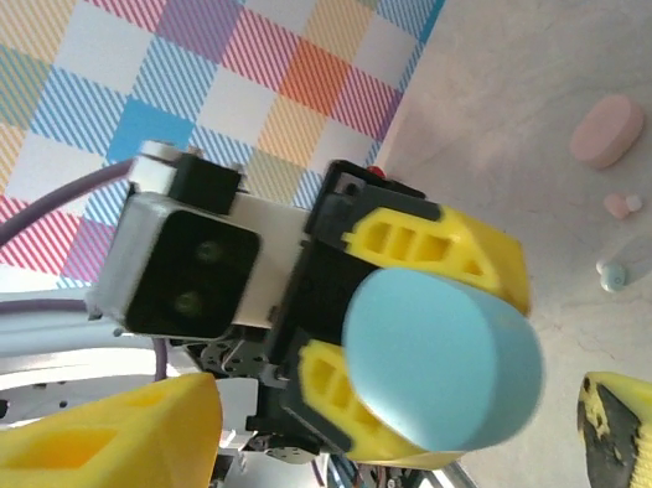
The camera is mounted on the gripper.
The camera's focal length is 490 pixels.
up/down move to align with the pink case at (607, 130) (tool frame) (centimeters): 3.6 down
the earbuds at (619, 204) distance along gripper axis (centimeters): 26.3
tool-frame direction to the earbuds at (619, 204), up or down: down
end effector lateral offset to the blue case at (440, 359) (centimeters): 1.0 right
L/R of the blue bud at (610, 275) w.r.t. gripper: right
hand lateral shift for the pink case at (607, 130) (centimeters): 16.6 right
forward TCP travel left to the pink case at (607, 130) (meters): 0.301
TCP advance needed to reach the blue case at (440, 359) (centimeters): 2.2
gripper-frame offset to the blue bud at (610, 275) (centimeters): 15.6 right; 12.2 down; 22.8 forward
